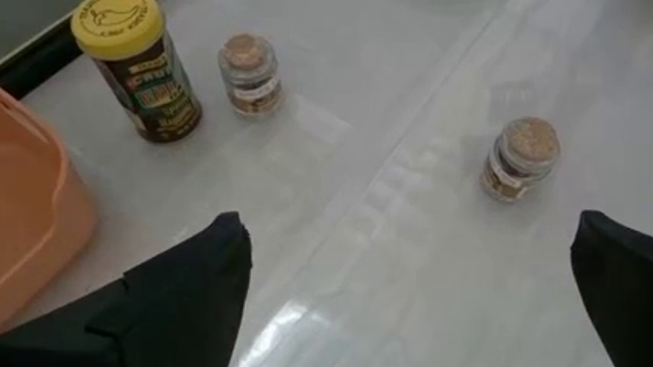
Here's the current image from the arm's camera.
1. Determine how far the end effector tips are from the yellow-lidded jar at (139, 64). No need to be exact. Reply in plain English.
Distance from the fingertips to the yellow-lidded jar at (139, 64): 25 centimeters.
2. The gripper needs to line up with the small grey-topped jar at (523, 158); what side-to-side move does that take? No need to be exact. Answer in a sentence.
Lining my fingers up with the small grey-topped jar at (523, 158) takes a sideways move of 9 centimeters to the right.
3. how far in front of the tool tip is the small grey-topped jar at (523, 158), along the approach
No need to be exact. Answer in a sentence.
Projected onto the approach axis, the distance from the fingertips to the small grey-topped jar at (523, 158) comes to 20 centimeters.
